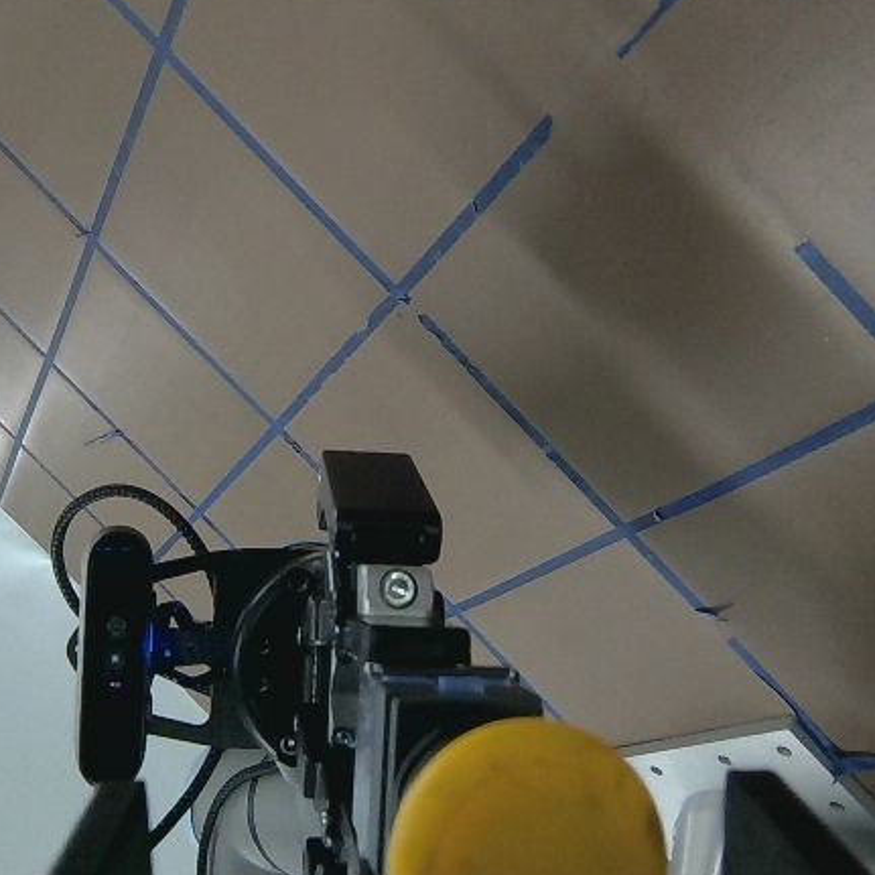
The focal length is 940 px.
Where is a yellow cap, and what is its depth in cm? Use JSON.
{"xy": [526, 841], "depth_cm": 14.8}
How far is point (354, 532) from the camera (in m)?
0.234
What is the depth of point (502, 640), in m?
0.873
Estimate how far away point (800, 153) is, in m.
0.461
